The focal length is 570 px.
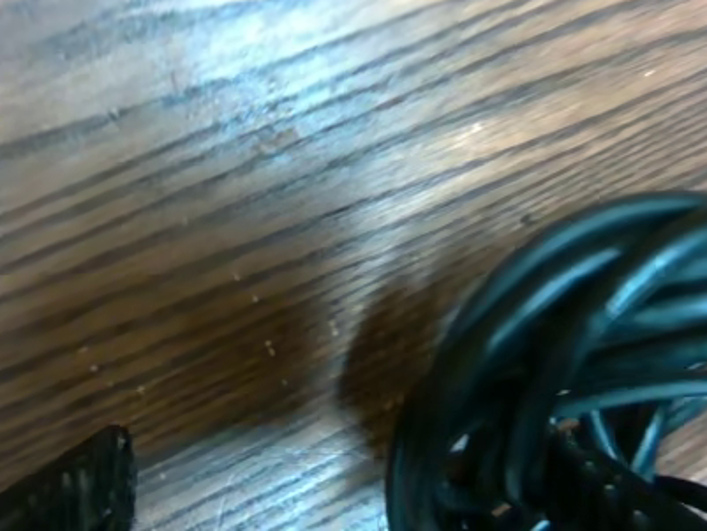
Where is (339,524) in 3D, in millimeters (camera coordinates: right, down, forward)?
(-3, 53, 117)

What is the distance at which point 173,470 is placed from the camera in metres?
0.109

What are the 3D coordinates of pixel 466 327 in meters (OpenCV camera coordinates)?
(0.017, 0.009, 0.086)

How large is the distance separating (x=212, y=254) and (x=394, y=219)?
3.5cm

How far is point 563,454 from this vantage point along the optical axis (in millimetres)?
92

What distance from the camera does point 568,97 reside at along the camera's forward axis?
0.386 ft

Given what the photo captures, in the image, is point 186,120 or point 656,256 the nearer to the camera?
point 656,256

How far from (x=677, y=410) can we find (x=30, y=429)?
0.128 metres

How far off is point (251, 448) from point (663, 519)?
0.236 feet

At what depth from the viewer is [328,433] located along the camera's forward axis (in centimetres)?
11.4

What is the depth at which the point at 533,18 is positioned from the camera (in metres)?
0.114

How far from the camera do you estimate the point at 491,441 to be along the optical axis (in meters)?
0.096

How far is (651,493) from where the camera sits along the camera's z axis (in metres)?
0.072

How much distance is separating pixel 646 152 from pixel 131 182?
0.105 metres

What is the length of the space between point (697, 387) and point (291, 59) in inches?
3.38

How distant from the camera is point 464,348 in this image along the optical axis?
3.33 inches

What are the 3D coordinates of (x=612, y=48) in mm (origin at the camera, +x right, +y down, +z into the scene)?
(54, -45, 119)

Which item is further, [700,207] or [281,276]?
[281,276]

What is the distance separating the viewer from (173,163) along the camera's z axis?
0.103 m

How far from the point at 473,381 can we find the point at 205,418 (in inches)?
2.09
